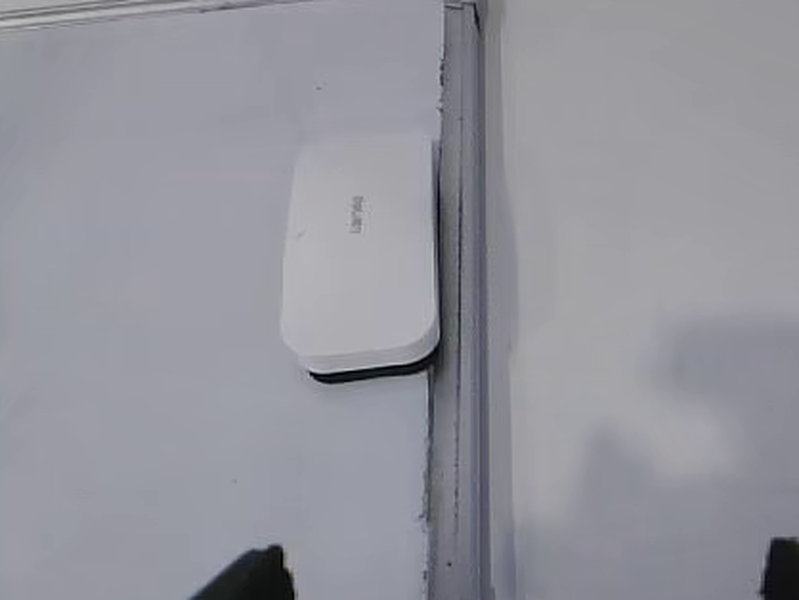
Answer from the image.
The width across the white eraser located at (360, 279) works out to 6.1cm.
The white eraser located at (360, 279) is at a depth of 37.0cm.
